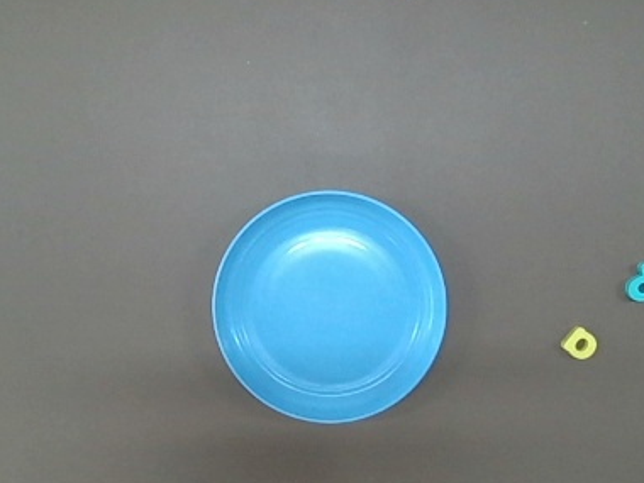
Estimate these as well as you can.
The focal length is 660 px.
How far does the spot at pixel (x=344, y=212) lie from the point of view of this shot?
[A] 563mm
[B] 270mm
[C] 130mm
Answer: [A]
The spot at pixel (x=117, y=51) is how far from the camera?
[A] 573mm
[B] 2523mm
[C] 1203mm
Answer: [A]
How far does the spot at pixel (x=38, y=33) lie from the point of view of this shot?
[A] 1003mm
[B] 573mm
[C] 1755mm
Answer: [B]
